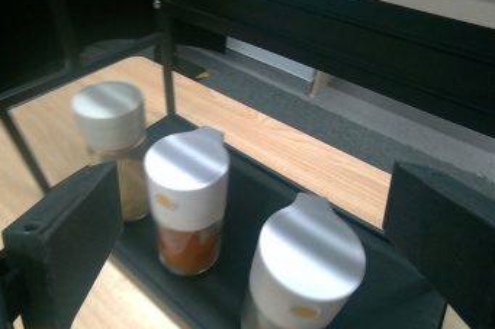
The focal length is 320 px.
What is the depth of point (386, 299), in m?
0.29
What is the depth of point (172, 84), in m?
0.44
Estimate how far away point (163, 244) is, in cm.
27.0
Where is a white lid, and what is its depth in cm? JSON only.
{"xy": [108, 102], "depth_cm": 26.0}
